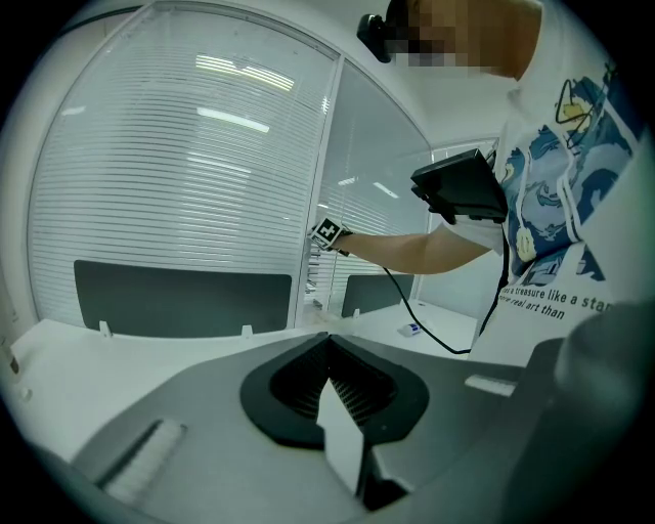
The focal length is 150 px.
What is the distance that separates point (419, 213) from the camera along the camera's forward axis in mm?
1180

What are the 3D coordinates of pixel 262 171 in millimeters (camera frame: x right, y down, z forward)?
(-239, -321, 498)

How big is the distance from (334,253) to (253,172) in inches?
18.45

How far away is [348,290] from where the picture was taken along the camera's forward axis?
76.6 centimetres

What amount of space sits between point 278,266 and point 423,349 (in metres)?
0.709

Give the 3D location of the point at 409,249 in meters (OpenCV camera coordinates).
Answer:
(0.194, -0.023, 0.339)

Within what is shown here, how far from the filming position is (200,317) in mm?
400

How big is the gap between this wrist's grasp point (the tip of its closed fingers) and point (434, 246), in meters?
0.308

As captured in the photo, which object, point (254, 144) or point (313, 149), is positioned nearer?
point (254, 144)

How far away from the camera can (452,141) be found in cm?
104.5

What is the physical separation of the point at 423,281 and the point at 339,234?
4.155ft

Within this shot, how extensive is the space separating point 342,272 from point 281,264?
300mm

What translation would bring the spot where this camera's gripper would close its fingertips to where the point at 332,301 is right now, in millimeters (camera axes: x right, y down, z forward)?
(14, 155, 627)

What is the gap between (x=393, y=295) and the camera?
1.035 m

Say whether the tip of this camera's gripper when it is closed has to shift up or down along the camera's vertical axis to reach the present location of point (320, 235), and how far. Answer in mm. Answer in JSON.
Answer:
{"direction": "up", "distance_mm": 119}

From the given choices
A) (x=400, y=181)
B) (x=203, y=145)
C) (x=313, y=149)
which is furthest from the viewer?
(x=400, y=181)

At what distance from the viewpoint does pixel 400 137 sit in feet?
3.042

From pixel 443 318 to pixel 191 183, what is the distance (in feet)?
4.997

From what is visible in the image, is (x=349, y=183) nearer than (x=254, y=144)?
No

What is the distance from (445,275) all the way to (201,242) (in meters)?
1.640

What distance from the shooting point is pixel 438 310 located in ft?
3.482

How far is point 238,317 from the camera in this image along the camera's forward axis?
0.479 m

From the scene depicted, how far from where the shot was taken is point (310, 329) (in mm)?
640

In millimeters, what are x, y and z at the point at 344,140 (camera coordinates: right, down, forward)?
(85, -600, 670)

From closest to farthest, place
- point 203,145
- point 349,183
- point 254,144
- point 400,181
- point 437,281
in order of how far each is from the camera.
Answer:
point 203,145 < point 254,144 < point 349,183 < point 400,181 < point 437,281

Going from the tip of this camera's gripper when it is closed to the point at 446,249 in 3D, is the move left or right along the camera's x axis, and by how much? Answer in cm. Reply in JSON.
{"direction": "right", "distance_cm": 24.4}

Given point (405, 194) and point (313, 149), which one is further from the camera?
point (405, 194)
